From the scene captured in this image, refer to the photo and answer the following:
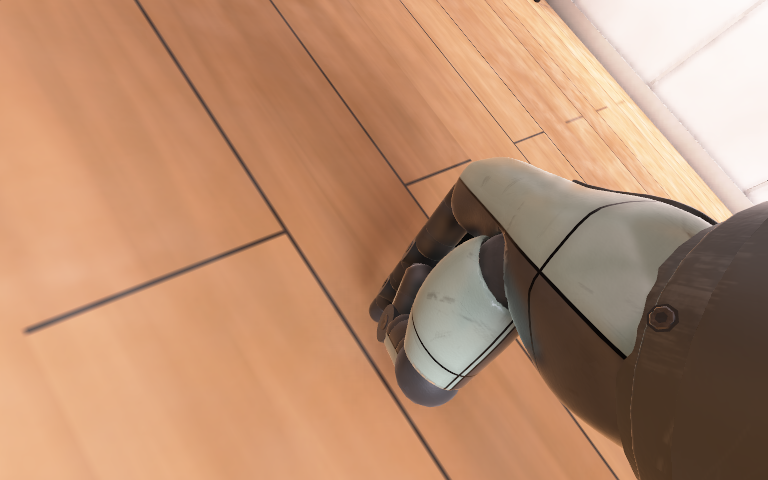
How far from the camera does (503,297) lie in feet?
0.279

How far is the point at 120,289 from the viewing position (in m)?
0.153

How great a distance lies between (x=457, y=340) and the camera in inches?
3.59

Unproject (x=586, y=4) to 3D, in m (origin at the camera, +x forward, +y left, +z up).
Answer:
(1.105, -0.664, 0.772)

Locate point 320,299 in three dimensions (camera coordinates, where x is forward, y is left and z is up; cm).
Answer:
(20.1, 3.8, -3.5)

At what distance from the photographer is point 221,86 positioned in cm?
24.0

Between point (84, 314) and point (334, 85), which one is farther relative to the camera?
point (334, 85)

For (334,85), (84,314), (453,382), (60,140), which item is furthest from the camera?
(334,85)

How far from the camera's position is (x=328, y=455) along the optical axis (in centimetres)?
16.4

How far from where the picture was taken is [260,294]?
18.4 centimetres

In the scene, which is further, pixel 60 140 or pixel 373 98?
pixel 373 98

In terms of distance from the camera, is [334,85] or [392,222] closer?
[392,222]

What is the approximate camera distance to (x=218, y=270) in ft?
0.587

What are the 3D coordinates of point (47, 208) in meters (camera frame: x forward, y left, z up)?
(0.154, 0.153, 0.014)

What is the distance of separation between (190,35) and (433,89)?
26.0 cm

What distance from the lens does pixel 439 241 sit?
149 millimetres

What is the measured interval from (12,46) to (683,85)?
4.719ft

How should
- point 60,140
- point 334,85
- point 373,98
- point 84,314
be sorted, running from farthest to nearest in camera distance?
point 373,98 → point 334,85 → point 60,140 → point 84,314

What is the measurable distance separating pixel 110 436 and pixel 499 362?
0.743 ft

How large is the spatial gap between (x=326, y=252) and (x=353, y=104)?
162mm

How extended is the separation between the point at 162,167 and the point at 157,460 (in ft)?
0.474

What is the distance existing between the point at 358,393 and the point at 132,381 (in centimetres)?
10.5

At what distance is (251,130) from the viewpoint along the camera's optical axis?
0.235m
